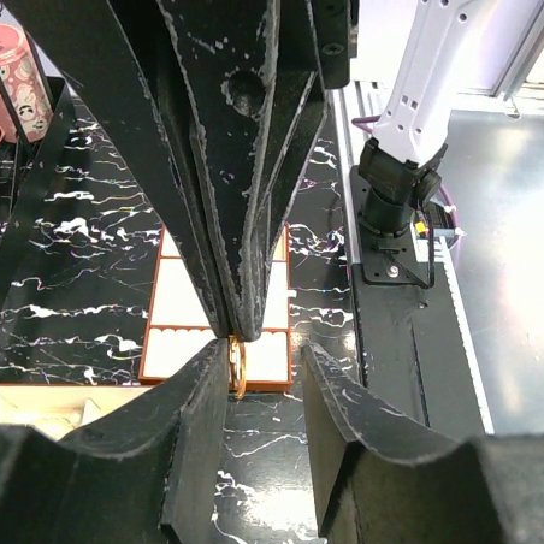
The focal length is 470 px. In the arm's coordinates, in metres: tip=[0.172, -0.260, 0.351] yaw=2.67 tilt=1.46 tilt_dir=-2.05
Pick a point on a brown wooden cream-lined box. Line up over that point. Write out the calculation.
Brown wooden cream-lined box: at (178, 331)
Spot straight below the gripper: (261, 354)
Offset right in the image: about -0.080 m
Offset up in the image: about 0.181 m
Image right, in the arm's axes = (cos(yaw), sin(yaw)) = (cos(2.67), sin(2.67)) = (-0.891, 0.454)
Image up, in the arm's axes = (-sin(yaw), cos(yaw)) = (-0.454, -0.891)
Move = offset right * image right + offset up * image up = -0.080 * (-0.891, 0.454) + 0.181 * (-0.454, -0.891) = (-0.011, -0.198) m
Goal = tip + move = (0.172, -0.260) + (-0.011, -0.198) = (0.161, -0.458) m
Length of the move = sqrt((-0.011)^2 + (-0.198)^2) = 0.198 m
Already lined up (within 0.02 m)? 0.198 >= 0.02, so no
